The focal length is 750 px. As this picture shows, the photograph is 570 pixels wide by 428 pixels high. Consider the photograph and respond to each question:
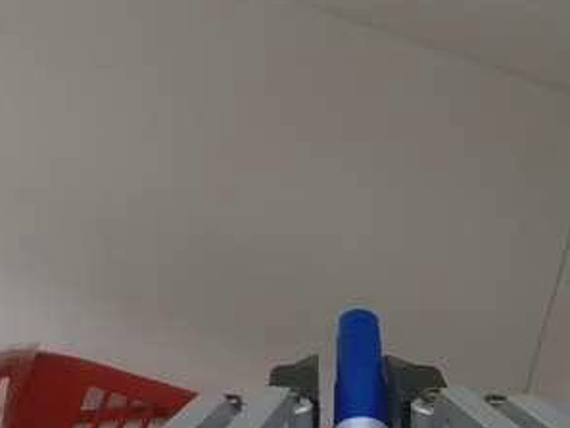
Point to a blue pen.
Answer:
(359, 344)

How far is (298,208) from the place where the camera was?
395mm

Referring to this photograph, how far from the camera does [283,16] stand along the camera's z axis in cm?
39.7

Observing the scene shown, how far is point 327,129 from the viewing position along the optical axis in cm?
39.6

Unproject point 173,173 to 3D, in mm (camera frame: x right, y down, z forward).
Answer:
(-58, -21, 394)

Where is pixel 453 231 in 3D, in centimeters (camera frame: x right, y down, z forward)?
(8.9, 0.9, 39.4)

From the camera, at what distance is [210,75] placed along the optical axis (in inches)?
15.59

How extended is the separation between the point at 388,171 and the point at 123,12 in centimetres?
16.2

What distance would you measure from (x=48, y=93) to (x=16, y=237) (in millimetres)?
76

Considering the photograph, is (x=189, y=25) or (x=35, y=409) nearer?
(x=35, y=409)

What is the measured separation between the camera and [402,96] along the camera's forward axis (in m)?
0.397

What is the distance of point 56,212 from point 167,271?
0.065 m

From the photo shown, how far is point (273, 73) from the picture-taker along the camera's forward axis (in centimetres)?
39.7

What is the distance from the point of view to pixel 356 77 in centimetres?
39.7

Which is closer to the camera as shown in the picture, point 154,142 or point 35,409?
point 35,409

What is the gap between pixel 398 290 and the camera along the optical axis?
0.393 meters

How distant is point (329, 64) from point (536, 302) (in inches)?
6.58
